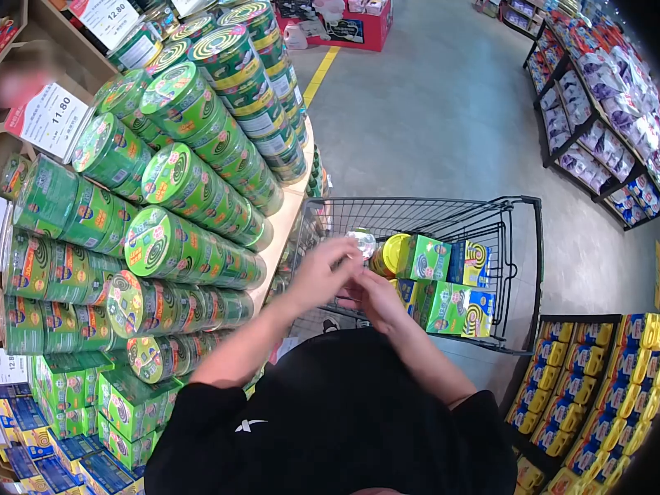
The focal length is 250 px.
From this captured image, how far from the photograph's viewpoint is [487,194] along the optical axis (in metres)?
1.56

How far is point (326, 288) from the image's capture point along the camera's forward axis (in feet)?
1.23

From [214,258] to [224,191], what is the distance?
0.16 m

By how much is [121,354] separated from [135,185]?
0.44 metres

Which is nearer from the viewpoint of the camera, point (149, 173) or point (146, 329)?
point (146, 329)

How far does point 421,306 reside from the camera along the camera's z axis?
2.078ft

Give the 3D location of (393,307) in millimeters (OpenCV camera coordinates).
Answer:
(108, 100, 409)

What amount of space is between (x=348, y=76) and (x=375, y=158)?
78.7 cm

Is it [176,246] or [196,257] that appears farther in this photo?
[196,257]

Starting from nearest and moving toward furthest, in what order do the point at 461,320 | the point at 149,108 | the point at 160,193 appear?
the point at 149,108 → the point at 160,193 → the point at 461,320

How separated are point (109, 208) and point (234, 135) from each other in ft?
1.05

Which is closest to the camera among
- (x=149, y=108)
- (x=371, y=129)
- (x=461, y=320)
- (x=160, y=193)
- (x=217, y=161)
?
(x=149, y=108)

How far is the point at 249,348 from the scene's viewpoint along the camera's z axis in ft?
1.17

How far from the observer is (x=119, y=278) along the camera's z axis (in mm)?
366

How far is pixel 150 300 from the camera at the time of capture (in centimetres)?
36.8

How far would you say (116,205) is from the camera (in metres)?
0.38

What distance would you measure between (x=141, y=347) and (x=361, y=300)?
0.51 meters

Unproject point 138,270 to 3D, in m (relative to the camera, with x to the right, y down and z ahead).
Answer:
(-0.347, 0.042, 0.365)

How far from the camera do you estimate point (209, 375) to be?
0.34 metres

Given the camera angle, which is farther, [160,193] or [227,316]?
[227,316]

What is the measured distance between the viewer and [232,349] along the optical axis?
35.5 centimetres

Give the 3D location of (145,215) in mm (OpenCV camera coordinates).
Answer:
(-349, -62, 388)

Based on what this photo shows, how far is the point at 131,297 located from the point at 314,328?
120.1cm
